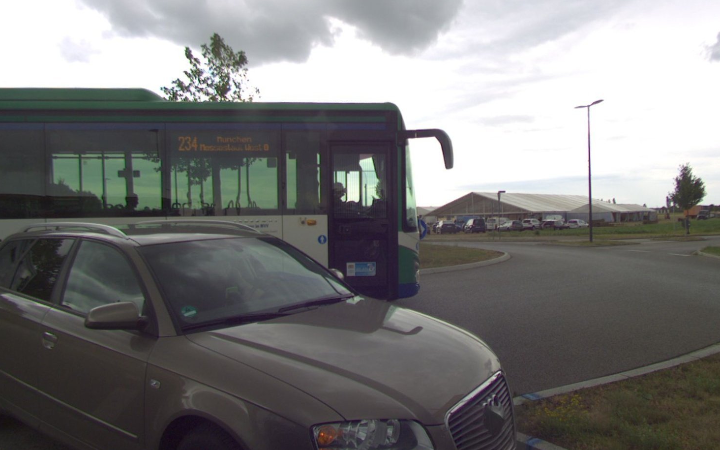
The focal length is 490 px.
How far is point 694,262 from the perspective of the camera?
50.0 feet

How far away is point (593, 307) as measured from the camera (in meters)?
7.47

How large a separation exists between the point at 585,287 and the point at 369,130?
5832 mm

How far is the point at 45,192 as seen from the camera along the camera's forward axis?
21.4 feet

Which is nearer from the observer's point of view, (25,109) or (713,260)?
(25,109)

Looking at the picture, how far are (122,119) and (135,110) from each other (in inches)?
9.0

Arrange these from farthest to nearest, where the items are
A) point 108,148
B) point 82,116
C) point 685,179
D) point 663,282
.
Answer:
point 685,179 > point 663,282 > point 108,148 > point 82,116

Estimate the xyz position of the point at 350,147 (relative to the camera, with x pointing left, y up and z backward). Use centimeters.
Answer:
(11, 100, -654)

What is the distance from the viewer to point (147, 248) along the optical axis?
2849 mm

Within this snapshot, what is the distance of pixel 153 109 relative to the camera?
262 inches

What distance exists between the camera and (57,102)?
6.65 metres

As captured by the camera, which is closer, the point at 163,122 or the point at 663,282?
the point at 163,122

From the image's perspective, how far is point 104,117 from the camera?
21.5 ft

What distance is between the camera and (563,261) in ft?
53.0

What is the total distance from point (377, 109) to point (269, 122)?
4.76ft

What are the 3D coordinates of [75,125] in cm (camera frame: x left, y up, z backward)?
(366, 125, -652)

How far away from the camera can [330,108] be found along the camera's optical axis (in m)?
6.63

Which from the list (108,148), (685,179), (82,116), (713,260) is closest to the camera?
(82,116)

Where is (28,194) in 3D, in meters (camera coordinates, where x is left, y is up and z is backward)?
(5.24, 0.48, -8.06)

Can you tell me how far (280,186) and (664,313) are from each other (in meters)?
5.80

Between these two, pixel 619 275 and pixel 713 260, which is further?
pixel 713 260

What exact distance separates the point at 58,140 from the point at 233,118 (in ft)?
13.1

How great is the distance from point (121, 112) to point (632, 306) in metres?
7.89
